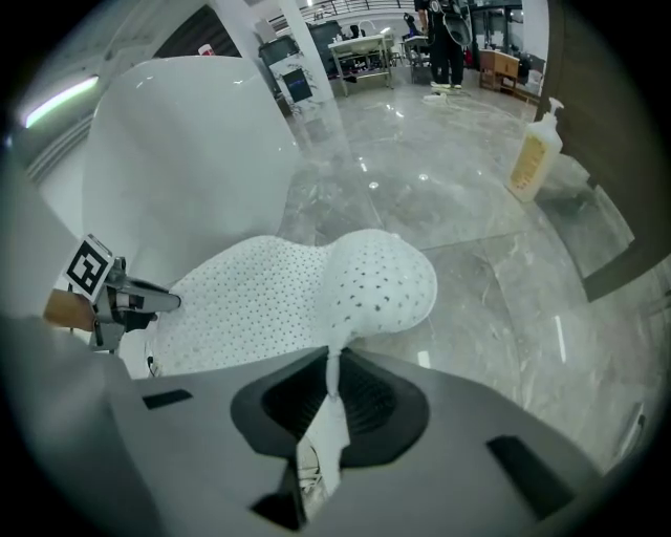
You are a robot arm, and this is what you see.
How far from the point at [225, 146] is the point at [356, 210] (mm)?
393 millimeters

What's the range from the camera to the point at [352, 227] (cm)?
41 centimeters

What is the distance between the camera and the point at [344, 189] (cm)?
49 centimeters

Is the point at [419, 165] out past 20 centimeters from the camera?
Yes

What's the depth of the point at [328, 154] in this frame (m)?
0.65 meters

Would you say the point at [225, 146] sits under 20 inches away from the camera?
Yes

